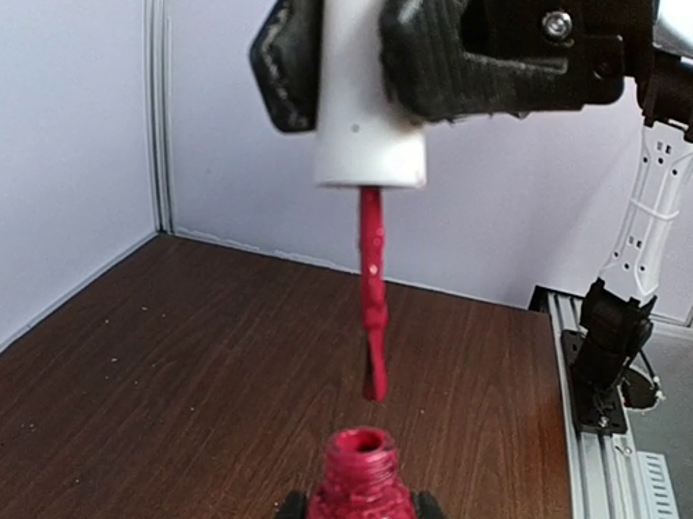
[INFO] the spot at [610, 490] z distance from camera: 15.4 inches
[INFO] distant one of the spot at [434, 409], the spot at [555, 37]: the spot at [434, 409]
[INFO] depth separation the spot at [603, 464] to the spot at [42, 191]: 5.6 inches
